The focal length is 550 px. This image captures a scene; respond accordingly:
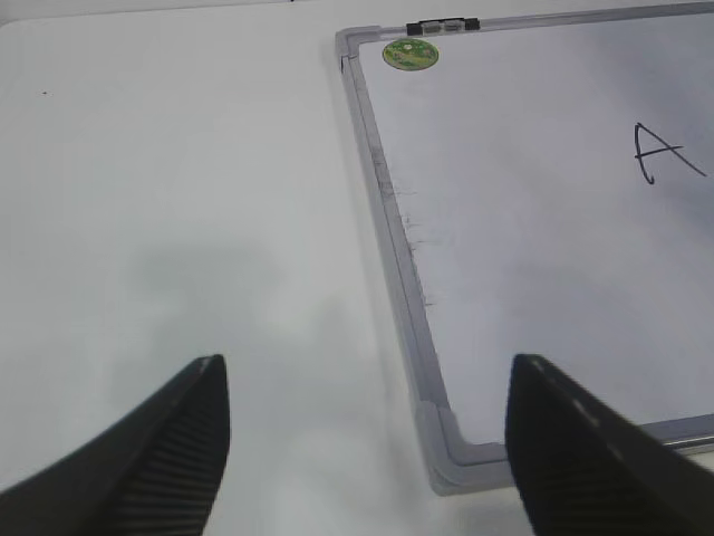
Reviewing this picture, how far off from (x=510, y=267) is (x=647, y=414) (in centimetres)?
12.0

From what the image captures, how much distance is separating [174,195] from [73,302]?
11.0 centimetres

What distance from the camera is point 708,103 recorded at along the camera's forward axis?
486 mm

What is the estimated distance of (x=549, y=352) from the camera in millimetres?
339

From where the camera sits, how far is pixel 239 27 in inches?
23.17

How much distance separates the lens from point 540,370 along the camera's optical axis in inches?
4.20

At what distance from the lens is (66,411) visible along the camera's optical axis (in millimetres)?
325

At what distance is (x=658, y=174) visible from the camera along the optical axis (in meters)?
0.433

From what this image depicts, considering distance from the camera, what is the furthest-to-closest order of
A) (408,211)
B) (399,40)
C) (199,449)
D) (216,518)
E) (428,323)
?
(399,40)
(408,211)
(428,323)
(216,518)
(199,449)

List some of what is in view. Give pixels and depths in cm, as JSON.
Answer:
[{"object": "blackboard", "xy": [524, 247], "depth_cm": 39.0}, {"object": "round green magnet", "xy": [408, 54], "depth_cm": 53.6}, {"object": "bare table", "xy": [169, 201], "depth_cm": 43.1}]

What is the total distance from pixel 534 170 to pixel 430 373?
20.0cm

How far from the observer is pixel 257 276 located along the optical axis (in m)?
0.386

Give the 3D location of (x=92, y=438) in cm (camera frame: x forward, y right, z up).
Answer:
(31.5, -15.1, -10.7)

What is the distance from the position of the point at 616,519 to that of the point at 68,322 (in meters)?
0.365

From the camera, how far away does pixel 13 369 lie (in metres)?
0.341

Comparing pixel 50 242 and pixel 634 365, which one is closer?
pixel 634 365

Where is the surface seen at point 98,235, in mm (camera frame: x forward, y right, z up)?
(409, -191, 11)

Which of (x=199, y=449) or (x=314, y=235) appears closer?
(x=199, y=449)
